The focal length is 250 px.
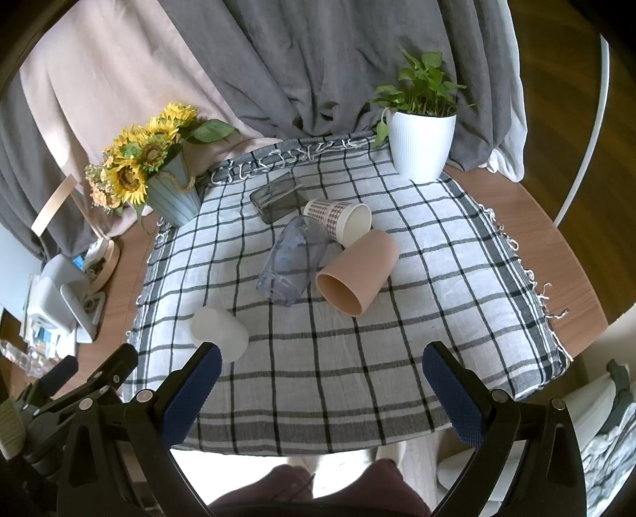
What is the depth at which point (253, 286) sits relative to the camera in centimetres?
37.6

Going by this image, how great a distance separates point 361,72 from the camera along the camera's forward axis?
39.7 cm

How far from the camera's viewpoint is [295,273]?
1.017ft

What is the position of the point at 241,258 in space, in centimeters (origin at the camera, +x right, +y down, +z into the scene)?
(-13.8, -2.6, 41.2)

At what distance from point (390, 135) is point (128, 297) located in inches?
25.86

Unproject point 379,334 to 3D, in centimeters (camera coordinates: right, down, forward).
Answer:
(7.4, 7.7, 29.8)

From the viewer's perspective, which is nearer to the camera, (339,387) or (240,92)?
(339,387)

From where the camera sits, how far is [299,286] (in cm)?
31.3

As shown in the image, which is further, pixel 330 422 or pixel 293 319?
pixel 293 319

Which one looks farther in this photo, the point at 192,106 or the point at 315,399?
the point at 192,106

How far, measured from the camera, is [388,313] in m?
0.312

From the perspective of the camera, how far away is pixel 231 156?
556 millimetres

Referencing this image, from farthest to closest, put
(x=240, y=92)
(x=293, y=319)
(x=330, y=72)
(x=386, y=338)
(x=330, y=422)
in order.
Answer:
(x=240, y=92) → (x=330, y=72) → (x=293, y=319) → (x=386, y=338) → (x=330, y=422)

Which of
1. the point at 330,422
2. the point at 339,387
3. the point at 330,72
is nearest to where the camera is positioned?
the point at 330,422

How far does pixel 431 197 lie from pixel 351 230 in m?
0.198

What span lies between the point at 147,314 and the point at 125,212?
462 mm

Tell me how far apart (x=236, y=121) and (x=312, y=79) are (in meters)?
0.227

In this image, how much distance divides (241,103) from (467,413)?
675 millimetres

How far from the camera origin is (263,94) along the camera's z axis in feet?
1.349

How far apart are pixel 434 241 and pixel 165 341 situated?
473mm

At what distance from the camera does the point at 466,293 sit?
0.303 meters

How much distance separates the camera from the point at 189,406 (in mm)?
72

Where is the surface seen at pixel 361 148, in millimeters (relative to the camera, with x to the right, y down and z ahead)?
(98, -304, 541)
